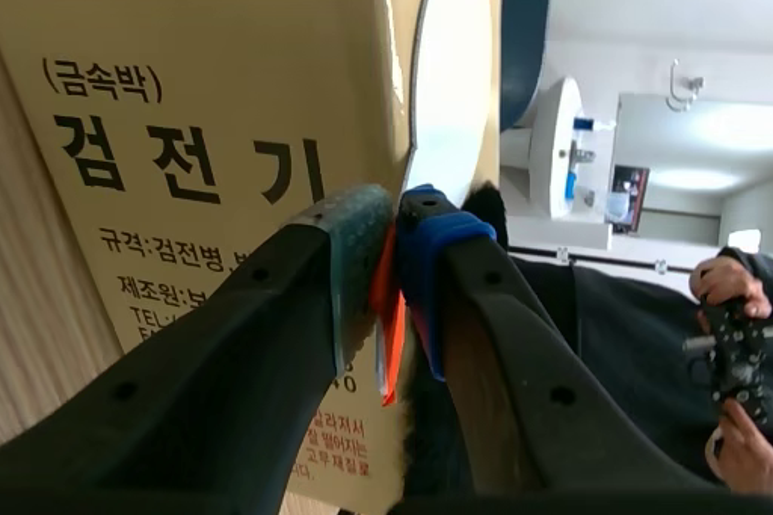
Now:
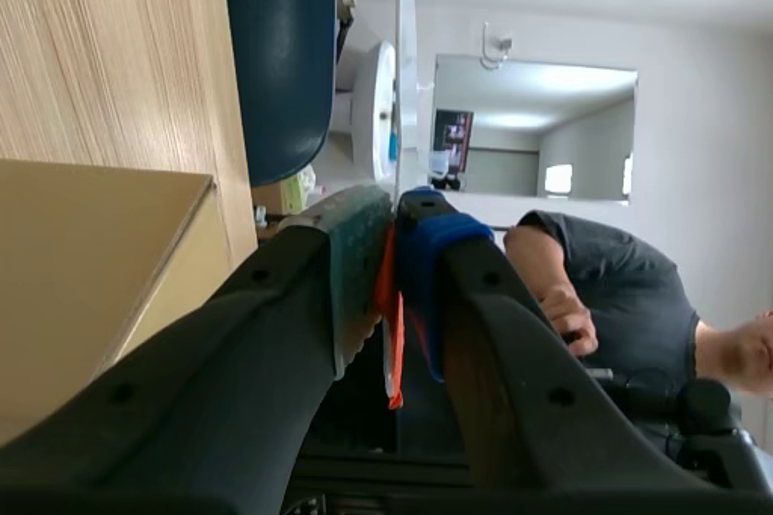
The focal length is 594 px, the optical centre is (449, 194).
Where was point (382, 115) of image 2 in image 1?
[561, 153]
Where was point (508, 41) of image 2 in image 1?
[699, 80]
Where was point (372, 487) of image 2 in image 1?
hidden
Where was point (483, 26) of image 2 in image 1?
[672, 64]
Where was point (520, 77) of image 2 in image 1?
[708, 125]
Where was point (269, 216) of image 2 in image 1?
hidden
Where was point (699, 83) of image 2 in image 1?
out of view
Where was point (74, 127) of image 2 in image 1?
out of view
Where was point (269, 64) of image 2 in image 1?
hidden
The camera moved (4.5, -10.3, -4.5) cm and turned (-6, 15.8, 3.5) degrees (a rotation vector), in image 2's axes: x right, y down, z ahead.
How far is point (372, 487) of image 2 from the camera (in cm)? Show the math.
Same point in image 1: hidden, so can't triangulate
Depth by eye ≈ 82.8 cm
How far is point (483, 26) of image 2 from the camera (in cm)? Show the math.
Same point in image 1: (672, 64)
Lens distortion: small
Corrected for the turn = (672, 64) rotated by (6, -15.8, -3.5) degrees = (493, -1)
Disparity in y = -1 - 26 = -27 px
Pixels from centre = -1 - 194 = -195 px
Depth = (focal length · move down - pixels from centre · move ahead) / disparity = (594 · (-10.3) - (-195) · (-4.5)) / (-27) = (-6118.2 - 877.5) / (-27) = -6995.7 / (-27) = 259.1 cm
